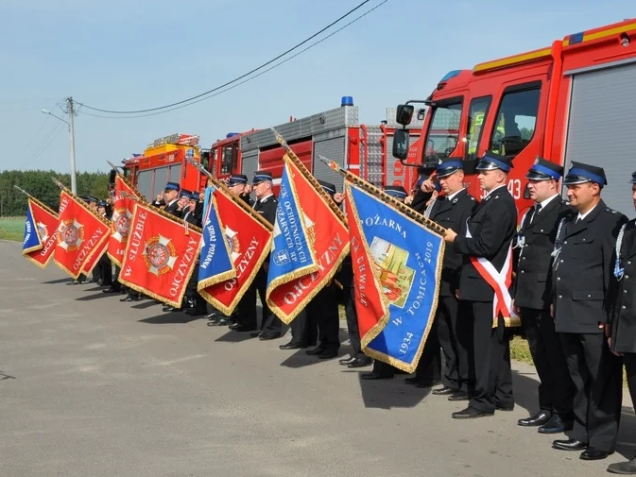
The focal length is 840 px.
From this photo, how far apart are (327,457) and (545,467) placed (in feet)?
4.44

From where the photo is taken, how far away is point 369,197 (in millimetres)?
6853

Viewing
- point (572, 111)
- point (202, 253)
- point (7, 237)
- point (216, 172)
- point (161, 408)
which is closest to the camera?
point (161, 408)

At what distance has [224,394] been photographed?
23.5 ft

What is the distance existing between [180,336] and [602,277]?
20.4ft

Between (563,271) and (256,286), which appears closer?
(563,271)

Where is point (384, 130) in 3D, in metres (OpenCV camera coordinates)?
(1.11, -1.80, 14.01)

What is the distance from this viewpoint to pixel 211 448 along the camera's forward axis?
553 cm

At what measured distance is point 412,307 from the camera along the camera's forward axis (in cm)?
651

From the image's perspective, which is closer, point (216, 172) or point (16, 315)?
point (16, 315)

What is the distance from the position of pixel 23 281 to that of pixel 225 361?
10.9 metres

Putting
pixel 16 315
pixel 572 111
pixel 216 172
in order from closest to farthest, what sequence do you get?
pixel 572 111 < pixel 16 315 < pixel 216 172

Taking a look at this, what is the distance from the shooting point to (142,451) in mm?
5452

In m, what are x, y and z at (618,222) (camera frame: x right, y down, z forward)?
(1.93, -0.10, 5.39)

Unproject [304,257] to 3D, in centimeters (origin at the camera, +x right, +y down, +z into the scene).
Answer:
(-13, 18, 805)

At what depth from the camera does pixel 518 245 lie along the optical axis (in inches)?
252

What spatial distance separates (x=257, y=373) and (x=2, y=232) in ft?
167

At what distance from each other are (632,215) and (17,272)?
16617mm

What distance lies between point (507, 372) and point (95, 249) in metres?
10.1

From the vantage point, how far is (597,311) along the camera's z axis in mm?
5397

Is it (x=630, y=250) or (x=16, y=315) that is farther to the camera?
(x=16, y=315)

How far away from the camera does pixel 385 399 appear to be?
278 inches

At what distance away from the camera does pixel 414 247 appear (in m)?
6.55
